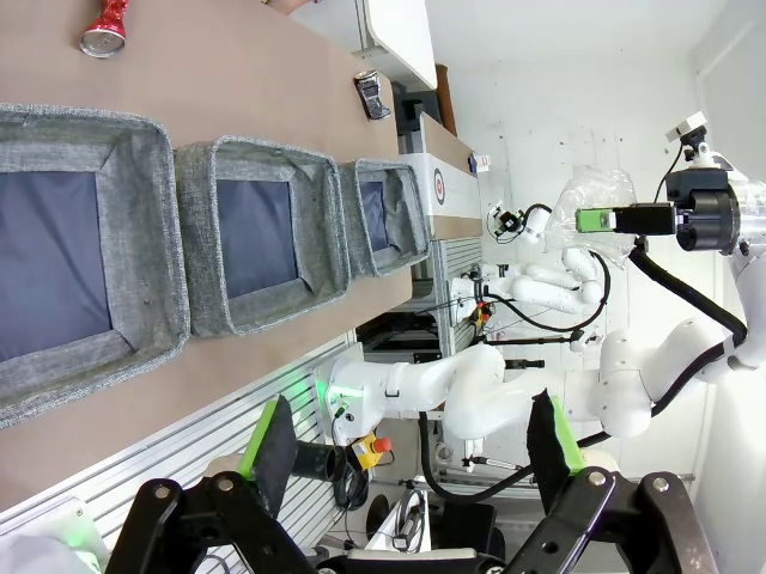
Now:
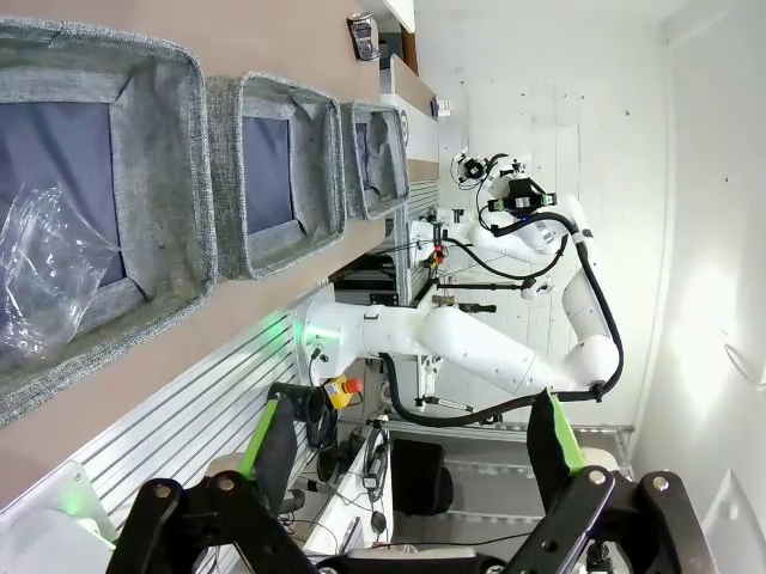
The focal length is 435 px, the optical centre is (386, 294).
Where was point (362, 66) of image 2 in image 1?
[375, 125]
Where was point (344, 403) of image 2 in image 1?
[372, 463]
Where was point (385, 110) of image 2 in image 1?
[399, 167]
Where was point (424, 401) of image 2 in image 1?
[471, 461]
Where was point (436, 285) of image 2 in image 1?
[482, 342]
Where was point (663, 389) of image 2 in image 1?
[721, 434]
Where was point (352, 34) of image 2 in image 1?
[360, 93]
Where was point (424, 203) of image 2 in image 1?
[465, 261]
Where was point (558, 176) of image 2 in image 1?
hidden
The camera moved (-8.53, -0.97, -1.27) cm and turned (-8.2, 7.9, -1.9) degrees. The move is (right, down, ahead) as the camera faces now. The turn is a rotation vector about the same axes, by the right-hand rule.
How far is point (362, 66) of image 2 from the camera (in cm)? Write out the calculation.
Same point in image 1: (375, 125)
Lens distortion: too large to triangulate
Estimated depth ~ 91.3 cm
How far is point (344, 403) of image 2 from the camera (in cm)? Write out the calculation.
Same point in image 1: (372, 463)
Lens distortion: too large to triangulate
Estimated depth ~ 112.1 cm
